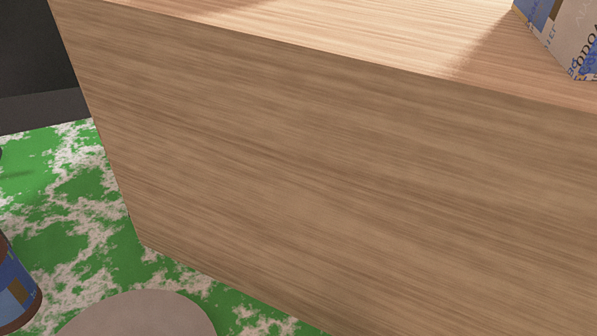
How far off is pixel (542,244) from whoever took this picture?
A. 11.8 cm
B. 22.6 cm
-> B
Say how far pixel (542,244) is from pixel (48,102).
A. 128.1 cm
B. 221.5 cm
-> B
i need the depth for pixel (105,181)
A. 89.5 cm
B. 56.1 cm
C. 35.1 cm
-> B
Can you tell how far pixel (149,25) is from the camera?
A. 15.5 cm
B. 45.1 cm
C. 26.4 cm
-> C
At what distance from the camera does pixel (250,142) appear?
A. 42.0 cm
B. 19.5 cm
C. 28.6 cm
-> C
